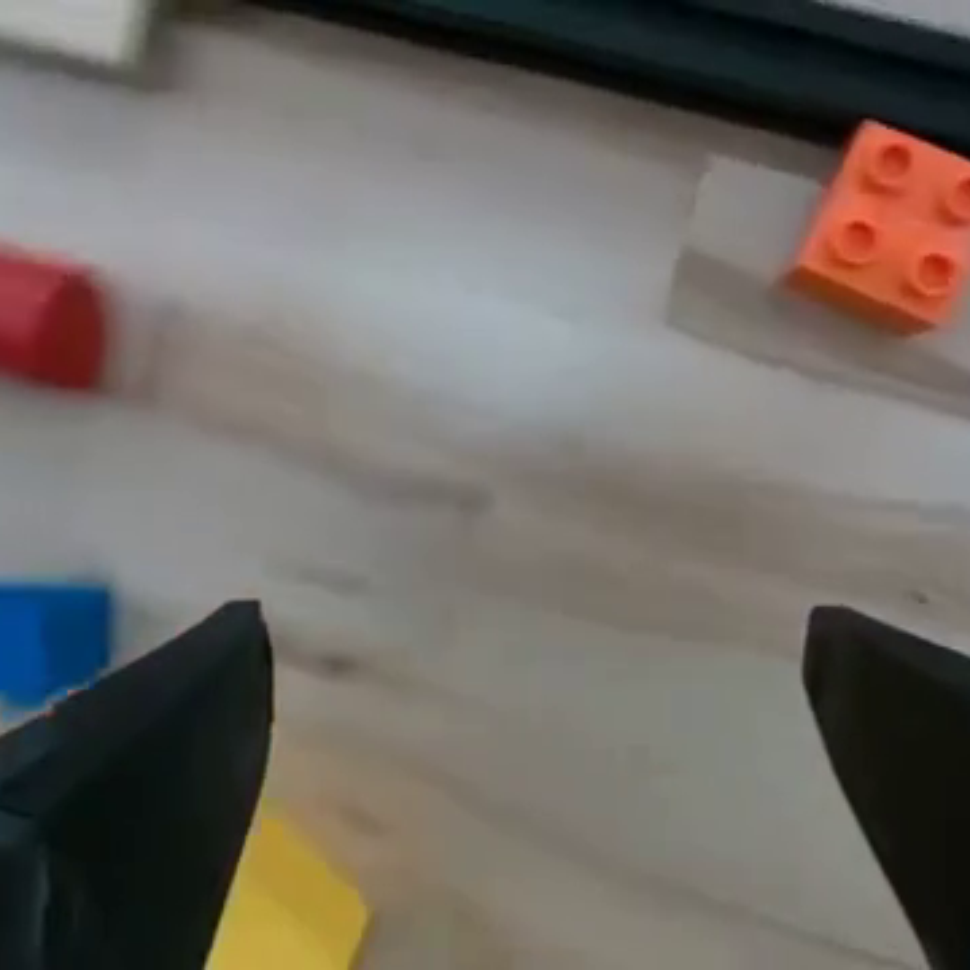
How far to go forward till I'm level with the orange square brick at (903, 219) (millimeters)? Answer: 86 millimeters.
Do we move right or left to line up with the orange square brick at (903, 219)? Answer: Right.
